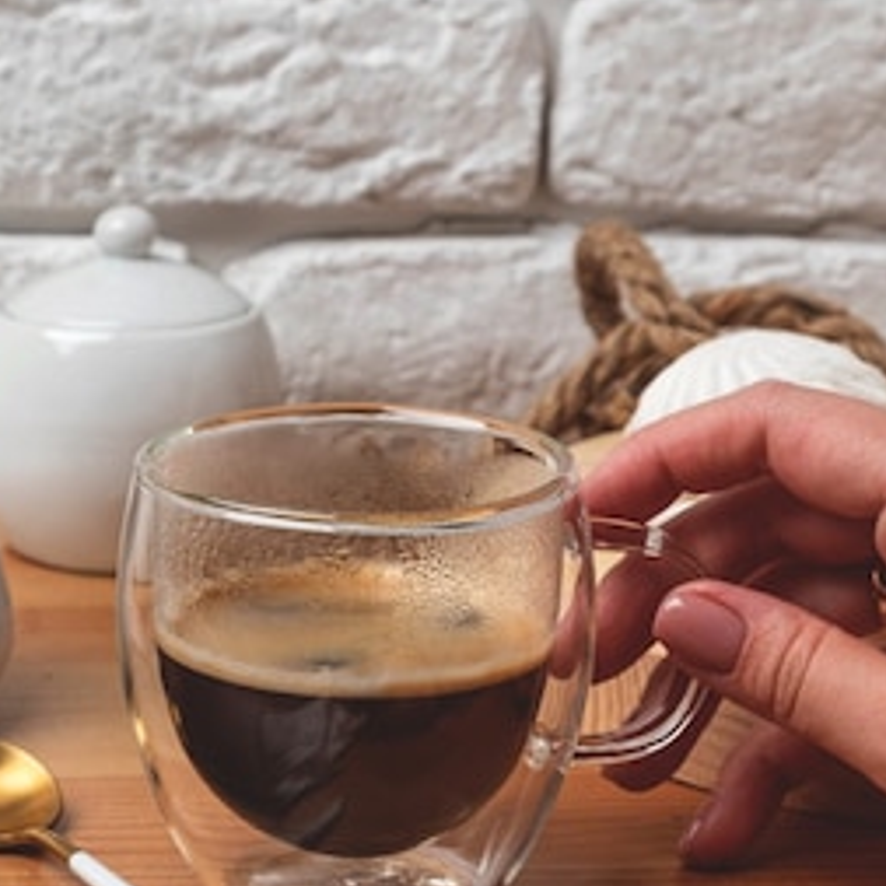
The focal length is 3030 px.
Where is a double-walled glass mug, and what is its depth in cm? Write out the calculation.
Position in the image: (372, 660)
Opposite edges: (120, 604), (695, 723)
Apparent size = √((695 - 120)² + (723 - 604)²) = 587 px
Real size ≈ 10.7 cm
Depth = focal length × real size / apparent size = 3030 × 10.7 / 587 = 55.2 cm
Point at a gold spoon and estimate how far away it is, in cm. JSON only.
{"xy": [29, 817], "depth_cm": 58.4}
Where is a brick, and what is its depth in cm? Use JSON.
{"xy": [152, 89], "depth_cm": 75.7}
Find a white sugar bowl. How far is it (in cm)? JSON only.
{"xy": [103, 386], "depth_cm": 68.7}
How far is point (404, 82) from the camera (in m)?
0.758
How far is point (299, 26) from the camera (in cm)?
75.4
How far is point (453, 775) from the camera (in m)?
0.545
